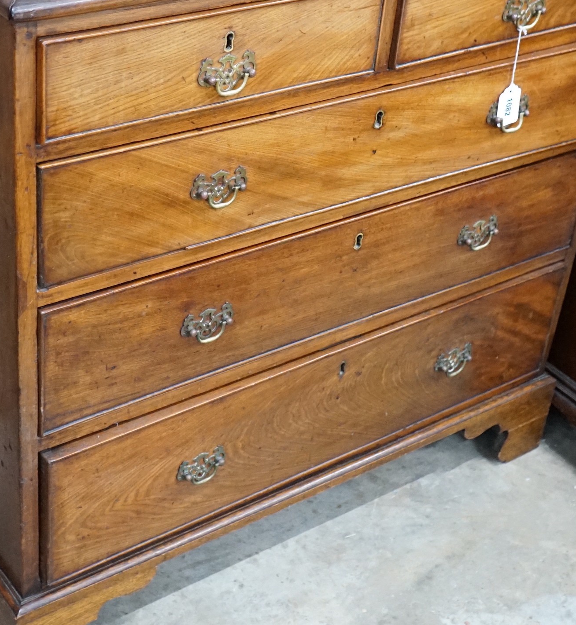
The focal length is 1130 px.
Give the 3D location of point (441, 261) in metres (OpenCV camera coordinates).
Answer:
(0.26, -0.09, 1.93)

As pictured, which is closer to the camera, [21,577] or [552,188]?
[21,577]

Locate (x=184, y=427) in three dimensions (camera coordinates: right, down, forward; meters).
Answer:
(-0.16, 0.18, 1.73)

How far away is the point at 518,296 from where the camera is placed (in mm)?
2124

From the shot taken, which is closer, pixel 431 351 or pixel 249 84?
pixel 249 84

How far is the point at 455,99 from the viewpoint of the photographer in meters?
1.75

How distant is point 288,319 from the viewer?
1.77 m

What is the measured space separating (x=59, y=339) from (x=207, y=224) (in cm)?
26

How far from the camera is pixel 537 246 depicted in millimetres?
2085

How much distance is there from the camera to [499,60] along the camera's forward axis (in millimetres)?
1761

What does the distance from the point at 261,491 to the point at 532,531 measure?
1.97 ft

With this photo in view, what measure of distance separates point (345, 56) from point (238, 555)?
3.20ft

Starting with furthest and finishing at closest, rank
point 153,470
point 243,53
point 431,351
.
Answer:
1. point 431,351
2. point 153,470
3. point 243,53

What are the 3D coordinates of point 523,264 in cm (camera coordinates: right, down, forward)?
(43, -9, 209)

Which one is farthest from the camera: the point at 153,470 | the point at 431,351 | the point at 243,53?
the point at 431,351

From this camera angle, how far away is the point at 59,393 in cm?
154

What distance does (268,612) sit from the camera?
6.53ft

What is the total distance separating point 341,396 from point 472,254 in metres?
0.34

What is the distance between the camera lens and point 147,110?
4.56 ft

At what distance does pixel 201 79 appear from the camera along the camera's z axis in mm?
1414

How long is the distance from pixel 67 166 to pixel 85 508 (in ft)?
1.85

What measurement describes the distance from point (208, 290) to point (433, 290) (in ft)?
1.64

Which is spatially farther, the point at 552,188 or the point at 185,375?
the point at 552,188
